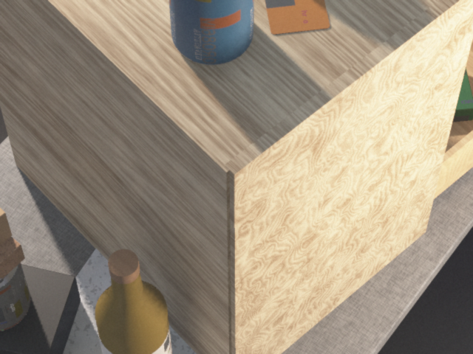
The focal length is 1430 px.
Please estimate how far the bottle located at (131, 311) lies from the spot at (276, 53).
[A] 0.3 meters
[B] 0.2 meters
Answer: A
Find the distance between the bottle located at (131, 311) and the camera.
[A] 0.7 meters
[B] 1.4 meters
[C] 3.0 meters
[D] 6.1 meters
Answer: B
Depth of the spot at (431, 187) from the viewer?
[A] 2.3 meters
[B] 3.2 meters
[C] 1.6 meters
Answer: C
Is the spot at (297, 287) farther from the camera than the spot at (276, 53)?
[A] Yes
[B] No
Answer: A
how far apart the spot at (187, 249) and the spot at (397, 208)
[A] 0.5 meters
[B] 0.3 meters
Answer: B
